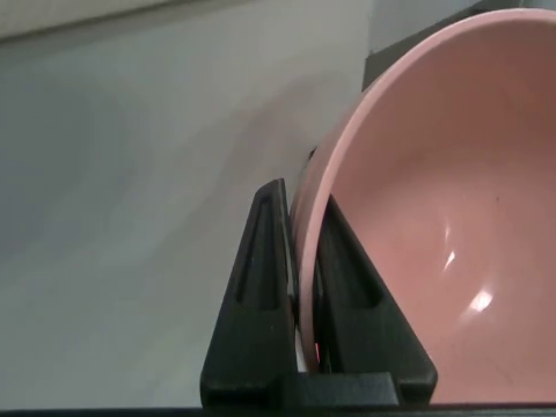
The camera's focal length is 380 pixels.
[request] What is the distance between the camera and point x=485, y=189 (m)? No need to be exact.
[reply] It's 0.16 metres away.
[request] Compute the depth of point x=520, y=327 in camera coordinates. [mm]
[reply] 159 millimetres.
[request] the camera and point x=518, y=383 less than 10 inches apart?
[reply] Yes.
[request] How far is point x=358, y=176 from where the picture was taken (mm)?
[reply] Point x=358, y=176 sits about 137 millimetres away.
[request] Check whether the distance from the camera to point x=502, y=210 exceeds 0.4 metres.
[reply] No.
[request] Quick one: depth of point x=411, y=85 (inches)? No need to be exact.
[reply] Maybe 5 inches.
